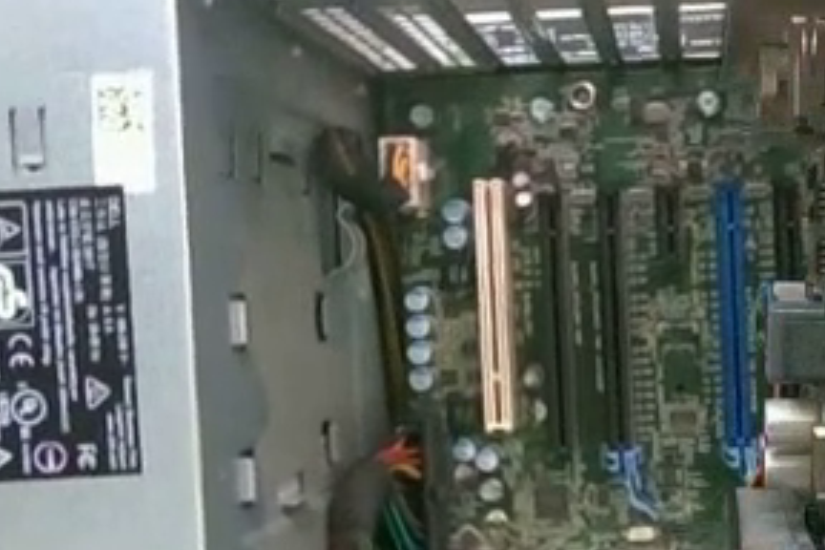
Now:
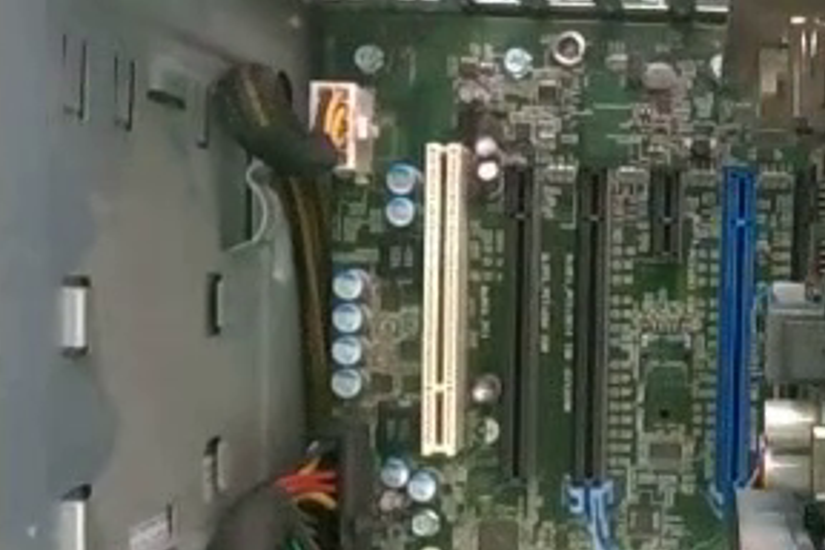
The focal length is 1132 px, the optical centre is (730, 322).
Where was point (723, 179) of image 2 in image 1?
[714, 192]
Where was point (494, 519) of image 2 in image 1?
[547, 484]
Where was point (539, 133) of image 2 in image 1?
[563, 165]
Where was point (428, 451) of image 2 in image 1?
[490, 429]
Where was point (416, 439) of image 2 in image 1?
[480, 421]
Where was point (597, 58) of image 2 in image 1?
[605, 102]
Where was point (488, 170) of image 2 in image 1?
[523, 198]
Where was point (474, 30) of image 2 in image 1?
[505, 86]
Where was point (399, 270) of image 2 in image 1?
[457, 284]
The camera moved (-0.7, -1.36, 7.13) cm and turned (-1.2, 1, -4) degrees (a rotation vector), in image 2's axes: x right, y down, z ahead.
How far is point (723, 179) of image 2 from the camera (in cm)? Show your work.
Match in image 1: (714, 192)
Lens distortion: small
Corrected for the turn = (714, 192) rotated by (1.2, -1, 4) degrees = (704, 166)
Disparity in x = 704 - 723 = -19 px
Pixels from centre = 704 - 730 = -26 px
Depth = (focal length * move right - pixels from centre * move ahead) / disparity = (1132 * (-0.7) - (-26) * 7.13) / (-19) = (-792.4 - (-185.38)) / (-19) = -607.02 / (-19) = 31.9 cm
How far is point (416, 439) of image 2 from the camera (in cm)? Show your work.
Match in image 1: (480, 421)
Lens distortion: small
Corrected for the turn = (480, 421) rotated by (1.2, -1, 4) degrees = (454, 379)
Disparity in y = 379 - 439 = -60 px
Pixels from centre = 379 - 322 = 57 px
Depth = (focal length * move down - pixels from centre * move ahead) / disparity = (1132 * (-1.36) - 57 * 7.13) / (-60) = (-1539.52 - 406.41) / (-60) = -1945.93 / (-60) = 32.4 cm
